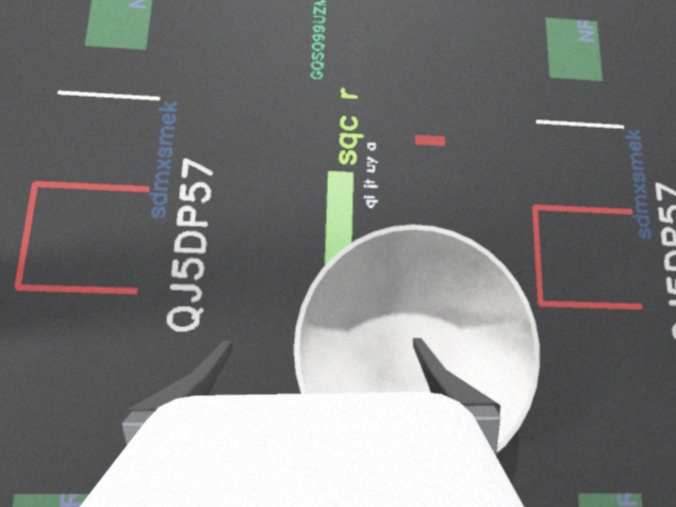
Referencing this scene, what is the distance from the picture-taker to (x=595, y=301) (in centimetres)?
25.0

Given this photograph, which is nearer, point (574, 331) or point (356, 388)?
point (356, 388)

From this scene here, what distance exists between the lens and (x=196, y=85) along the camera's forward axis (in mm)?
257

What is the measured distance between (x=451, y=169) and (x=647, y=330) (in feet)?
0.632

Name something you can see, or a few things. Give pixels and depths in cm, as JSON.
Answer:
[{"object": "bowl", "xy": [427, 303], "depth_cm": 23.8}]

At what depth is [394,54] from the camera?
270 mm

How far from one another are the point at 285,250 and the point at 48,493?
218mm

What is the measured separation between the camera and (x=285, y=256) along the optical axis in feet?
0.793

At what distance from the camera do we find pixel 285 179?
0.820ft

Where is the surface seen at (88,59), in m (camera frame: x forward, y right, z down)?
(0.255, -0.194, -0.151)

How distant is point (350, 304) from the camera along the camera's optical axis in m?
0.232

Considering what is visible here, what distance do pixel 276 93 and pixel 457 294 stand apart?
0.208 metres

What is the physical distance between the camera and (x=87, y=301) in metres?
0.229

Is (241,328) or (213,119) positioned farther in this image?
(213,119)

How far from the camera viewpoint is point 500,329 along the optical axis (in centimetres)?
22.3

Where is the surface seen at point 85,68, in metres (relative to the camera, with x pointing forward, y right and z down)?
(0.253, -0.196, -0.143)

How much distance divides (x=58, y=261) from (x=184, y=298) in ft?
0.305

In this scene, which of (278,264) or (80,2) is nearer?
(278,264)
